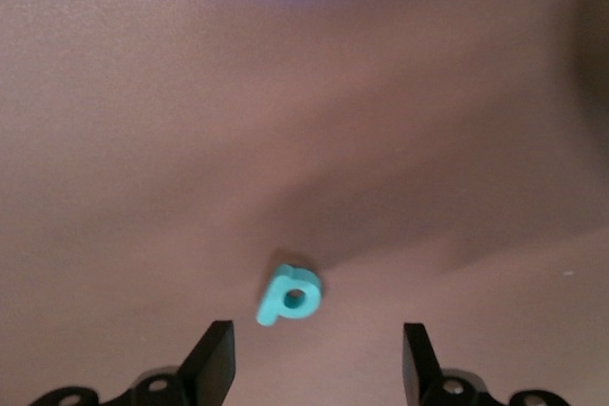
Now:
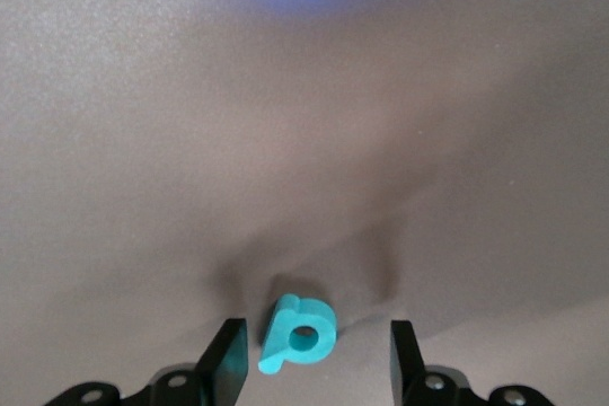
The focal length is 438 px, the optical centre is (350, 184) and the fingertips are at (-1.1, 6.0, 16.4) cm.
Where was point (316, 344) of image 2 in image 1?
[305, 303]
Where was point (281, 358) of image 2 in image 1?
[275, 313]
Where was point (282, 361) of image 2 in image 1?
[276, 316]
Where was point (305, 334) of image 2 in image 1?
[296, 296]
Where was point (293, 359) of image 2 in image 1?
[285, 314]
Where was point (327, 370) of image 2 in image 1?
[312, 323]
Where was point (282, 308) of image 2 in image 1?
[278, 274]
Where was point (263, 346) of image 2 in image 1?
[260, 303]
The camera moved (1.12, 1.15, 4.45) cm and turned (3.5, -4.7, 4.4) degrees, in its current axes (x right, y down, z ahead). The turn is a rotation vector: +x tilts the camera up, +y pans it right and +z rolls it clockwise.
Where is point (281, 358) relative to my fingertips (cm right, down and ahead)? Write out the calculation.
In image 1: (275, 313)
Lens distortion: small
With the camera's turn undone = (275, 313) rotated by (-3.5, 4.7, -4.4) degrees = (322, 345)
Parallax in x = 322 - 281 = 41 px
Pixels from centre = 322 - 350 = -28 px
Depth = (focal length * move right - pixels from centre * move ahead) / parallax = (438 * 1.12 - (-28) * 4.45) / 41 = (490.56 - (-124.6)) / 41 = 615.16 / 41 = 15.0 cm
Right of the camera = (x - centre x) * depth / focal length = (281 - 350) * 15.0 / 438 = -2.4 cm
Down from the camera = (y - centre y) * depth / focal length = (358 - 184) * 15.0 / 438 = 6.0 cm
Offset = (right, down, depth) - fingertips = (-2.4, 6.0, 15.0) - (-1.1, 6.0, 16.4) = (-1.3, 0.0, -1.4) cm
If I closed now, would that point be between the fingertips? yes
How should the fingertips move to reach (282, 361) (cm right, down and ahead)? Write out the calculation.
In image 1: (276, 316)
Lens distortion: small
With the camera's turn undone = (276, 316) rotated by (-3.5, 4.7, -4.4) degrees = (323, 348)
Parallax in x = 323 - 282 = 41 px
Pixels from centre = 323 - 350 = -27 px
Depth = (focal length * move right - pixels from centre * move ahead) / parallax = (438 * 1.12 - (-27) * 4.45) / 41 = (490.56 - (-120.15)) / 41 = 610.71 / 41 = 14.9 cm
Right of the camera = (x - centre x) * depth / focal length = (282 - 350) * 14.9 / 438 = -2.3 cm
Down from the camera = (y - centre y) * depth / focal length = (361 - 184) * 14.9 / 438 = 6.0 cm
Offset = (right, down, depth) - fingertips = (-2.3, 6.0, 14.9) - (-1.1, 6.0, 16.4) = (-1.2, 0.0, -1.5) cm
If I closed now, would that point be between the fingertips? yes
